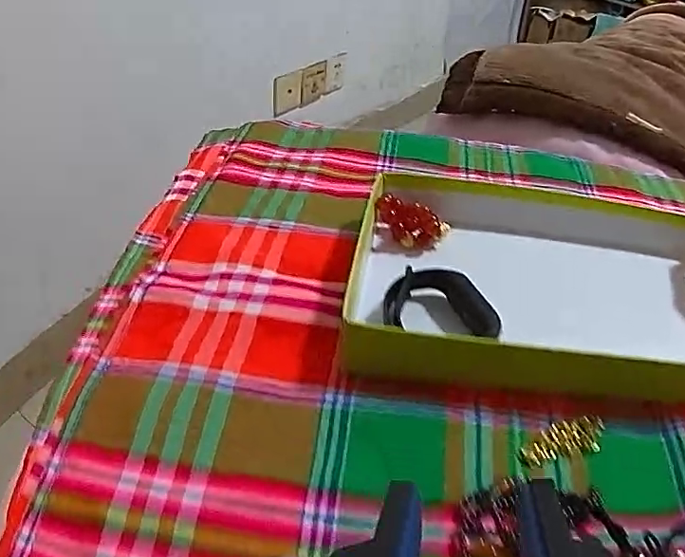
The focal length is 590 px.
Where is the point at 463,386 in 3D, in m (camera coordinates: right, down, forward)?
(0.057, 0.052, 0.271)

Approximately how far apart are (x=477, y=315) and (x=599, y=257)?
4.98 inches

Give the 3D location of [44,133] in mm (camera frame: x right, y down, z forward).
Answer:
(-463, -227, 792)

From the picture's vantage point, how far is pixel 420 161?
17.93 inches

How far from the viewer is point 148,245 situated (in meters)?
0.362

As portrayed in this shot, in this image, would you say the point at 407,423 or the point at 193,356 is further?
the point at 193,356

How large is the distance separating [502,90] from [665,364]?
418 mm

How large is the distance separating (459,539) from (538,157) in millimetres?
357

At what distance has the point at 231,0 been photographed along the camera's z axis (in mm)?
1003

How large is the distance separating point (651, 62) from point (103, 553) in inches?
32.53

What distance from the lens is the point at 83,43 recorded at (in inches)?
30.89

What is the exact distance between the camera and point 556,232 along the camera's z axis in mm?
373

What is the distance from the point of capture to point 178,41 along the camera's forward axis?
94.8 centimetres

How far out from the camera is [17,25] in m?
0.669

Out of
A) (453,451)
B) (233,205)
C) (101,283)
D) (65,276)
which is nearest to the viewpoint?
(453,451)

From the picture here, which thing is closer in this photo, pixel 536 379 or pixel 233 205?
pixel 536 379

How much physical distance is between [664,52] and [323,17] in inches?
30.08

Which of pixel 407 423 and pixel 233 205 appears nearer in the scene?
pixel 407 423

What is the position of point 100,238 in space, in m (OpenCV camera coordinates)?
(-0.432, -0.078, 0.970)

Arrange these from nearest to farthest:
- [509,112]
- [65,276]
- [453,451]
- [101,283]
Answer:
[453,451], [509,112], [65,276], [101,283]

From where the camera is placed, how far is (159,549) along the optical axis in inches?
8.08

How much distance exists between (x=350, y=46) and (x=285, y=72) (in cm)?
24.2

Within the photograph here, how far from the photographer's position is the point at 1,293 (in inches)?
32.07
